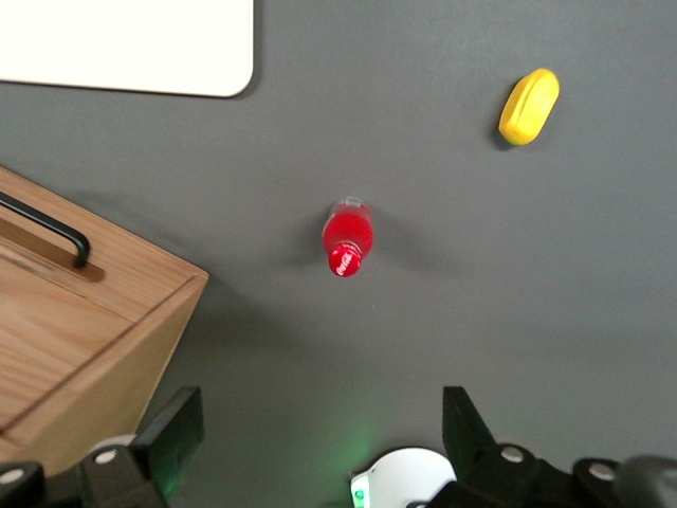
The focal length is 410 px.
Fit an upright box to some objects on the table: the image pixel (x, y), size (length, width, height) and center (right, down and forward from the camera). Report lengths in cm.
red soda bottle: [347, 237]; [4.8, 4.4, 18.3]; [1.0, -3.0, 42.3] cm
yellow plastic object: [529, 105]; [8.0, 4.1, 4.6]; [20.6, -16.4, 45.0] cm

